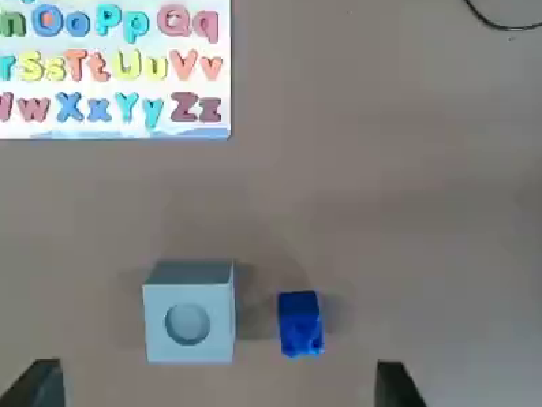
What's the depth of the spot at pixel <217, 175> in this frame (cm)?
about 60.2 centimeters
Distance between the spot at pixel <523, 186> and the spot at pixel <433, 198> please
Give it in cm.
about 10.1 centimeters
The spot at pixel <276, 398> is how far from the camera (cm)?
about 65.8 centimeters
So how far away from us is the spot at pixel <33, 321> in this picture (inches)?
about 25.1 inches
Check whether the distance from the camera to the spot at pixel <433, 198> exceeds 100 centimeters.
nope
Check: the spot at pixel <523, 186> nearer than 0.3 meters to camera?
nope
